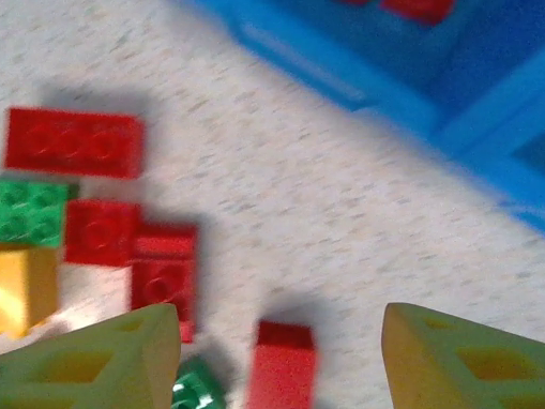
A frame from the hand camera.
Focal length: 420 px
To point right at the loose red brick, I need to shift 0.1 inches right and 4.0 inches down.
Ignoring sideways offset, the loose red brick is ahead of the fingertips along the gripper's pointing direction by 2.6 inches.
